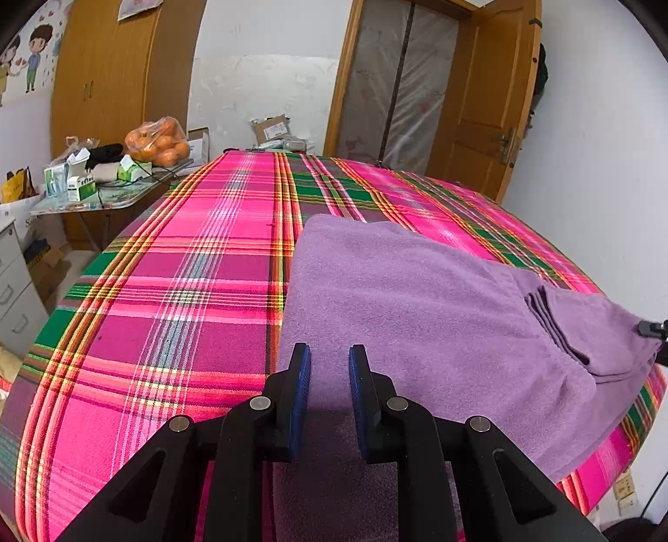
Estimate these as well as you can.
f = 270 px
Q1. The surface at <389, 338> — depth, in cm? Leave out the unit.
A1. 14.0

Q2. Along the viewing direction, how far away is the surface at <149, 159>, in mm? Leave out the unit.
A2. 812

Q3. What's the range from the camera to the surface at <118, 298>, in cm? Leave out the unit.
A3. 14.0

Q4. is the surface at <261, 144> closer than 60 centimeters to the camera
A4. No

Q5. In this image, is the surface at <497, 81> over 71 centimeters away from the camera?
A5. Yes

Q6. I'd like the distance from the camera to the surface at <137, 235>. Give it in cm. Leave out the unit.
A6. 20.7

